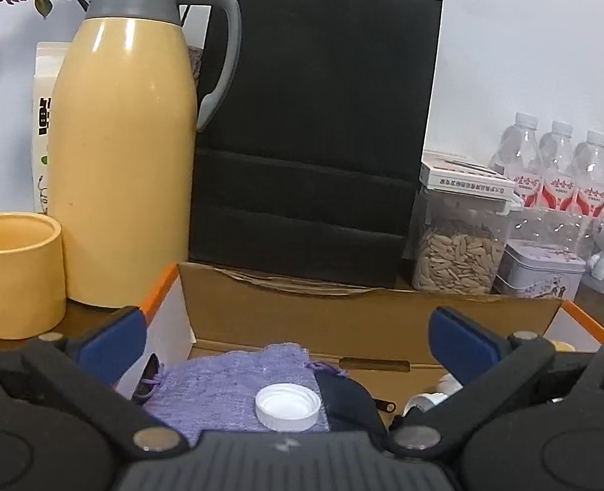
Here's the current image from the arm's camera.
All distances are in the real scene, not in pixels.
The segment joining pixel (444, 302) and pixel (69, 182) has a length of 13 inches.
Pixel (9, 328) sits 11 inches from the camera.
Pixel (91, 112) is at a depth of 12 inches.
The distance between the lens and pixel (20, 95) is 22 inches.
